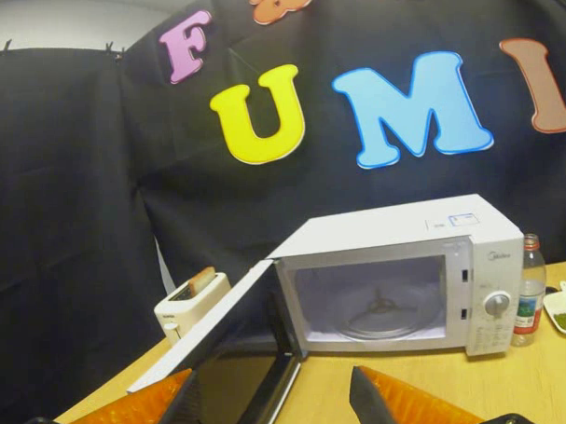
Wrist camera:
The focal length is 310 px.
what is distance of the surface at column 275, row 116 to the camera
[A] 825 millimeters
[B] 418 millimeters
[A]

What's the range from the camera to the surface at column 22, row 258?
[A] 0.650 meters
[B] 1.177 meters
[A]

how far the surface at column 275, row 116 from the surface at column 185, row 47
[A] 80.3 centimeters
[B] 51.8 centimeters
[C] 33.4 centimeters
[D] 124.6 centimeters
[B]

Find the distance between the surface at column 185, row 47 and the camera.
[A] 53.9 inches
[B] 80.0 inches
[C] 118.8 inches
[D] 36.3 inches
[D]

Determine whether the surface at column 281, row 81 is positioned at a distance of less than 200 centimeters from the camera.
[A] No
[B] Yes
[B]

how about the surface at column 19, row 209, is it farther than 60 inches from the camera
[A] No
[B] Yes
[A]

